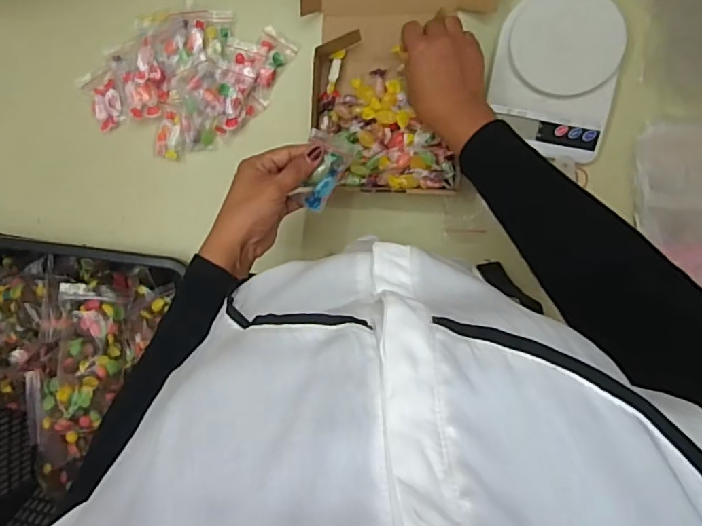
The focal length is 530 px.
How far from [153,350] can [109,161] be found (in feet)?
1.092

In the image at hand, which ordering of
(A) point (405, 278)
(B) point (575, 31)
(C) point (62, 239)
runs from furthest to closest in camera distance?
1. (C) point (62, 239)
2. (B) point (575, 31)
3. (A) point (405, 278)

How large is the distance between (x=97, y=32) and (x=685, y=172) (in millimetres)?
711

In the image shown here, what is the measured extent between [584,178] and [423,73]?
0.755 feet

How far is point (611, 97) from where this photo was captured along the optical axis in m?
0.609

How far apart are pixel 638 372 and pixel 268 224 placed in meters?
0.319

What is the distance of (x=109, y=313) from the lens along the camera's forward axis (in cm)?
70.3

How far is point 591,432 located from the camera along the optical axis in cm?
24.8

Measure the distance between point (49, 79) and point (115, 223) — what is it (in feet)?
0.706

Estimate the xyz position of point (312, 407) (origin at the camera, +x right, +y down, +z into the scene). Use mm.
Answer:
(-20, 68, 263)

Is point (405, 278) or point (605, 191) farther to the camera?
point (605, 191)

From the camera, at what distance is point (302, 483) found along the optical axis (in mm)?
233

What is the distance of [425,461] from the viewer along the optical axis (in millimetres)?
244

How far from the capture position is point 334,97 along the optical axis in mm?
616

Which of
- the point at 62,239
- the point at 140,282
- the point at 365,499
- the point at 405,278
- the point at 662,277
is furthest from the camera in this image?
the point at 140,282

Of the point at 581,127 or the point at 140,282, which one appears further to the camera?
the point at 140,282

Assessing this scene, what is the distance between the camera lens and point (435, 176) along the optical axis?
61.0 cm

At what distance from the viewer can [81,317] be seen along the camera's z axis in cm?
69.5

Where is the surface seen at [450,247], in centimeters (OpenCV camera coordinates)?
(11.2, -2.2, 65.5)

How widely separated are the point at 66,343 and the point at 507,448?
657 mm

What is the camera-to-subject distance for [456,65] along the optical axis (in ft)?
1.727

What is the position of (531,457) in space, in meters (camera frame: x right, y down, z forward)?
(0.072, 0.079, 0.244)

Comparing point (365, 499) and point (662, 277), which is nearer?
point (365, 499)
